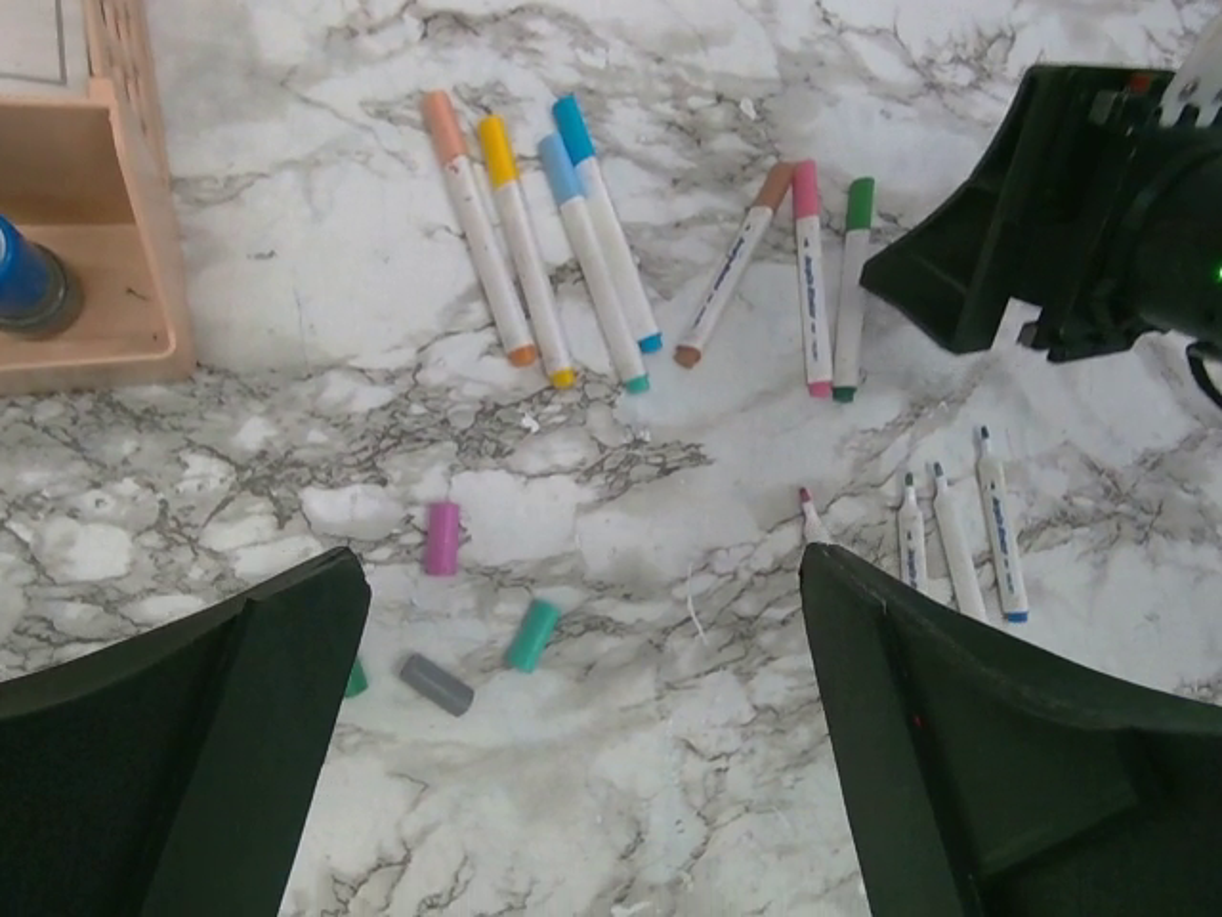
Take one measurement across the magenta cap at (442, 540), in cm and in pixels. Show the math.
True size ≈ 3.1 cm
Endpoints: (440, 576), (445, 502)
Apparent size = √((445 - 440)² + (576 - 502)²) = 74 px
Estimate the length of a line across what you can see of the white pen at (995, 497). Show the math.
True size ≈ 11.1 cm
Endpoints: (983, 426), (1018, 622)
Apparent size = √((1018 - 983)² + (622 - 426)²) = 199 px
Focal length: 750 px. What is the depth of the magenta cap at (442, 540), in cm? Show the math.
Depth = focal length · true size / apparent size = 750 · 3.1 / 74 = 31.4 cm
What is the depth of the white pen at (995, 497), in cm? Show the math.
Depth = focal length · true size / apparent size = 750 · 11.1 / 199 = 41.8 cm
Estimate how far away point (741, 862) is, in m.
0.356
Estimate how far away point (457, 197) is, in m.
0.324
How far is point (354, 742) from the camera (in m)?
0.299
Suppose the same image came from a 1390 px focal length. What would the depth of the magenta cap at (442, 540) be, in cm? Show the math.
Depth = focal length · true size / apparent size = 1390 · 3.1 / 74 = 58.2 cm
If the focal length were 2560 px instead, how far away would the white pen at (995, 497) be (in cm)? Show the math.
Depth = focal length · true size / apparent size = 2560 · 11.1 / 199 = 142.8 cm
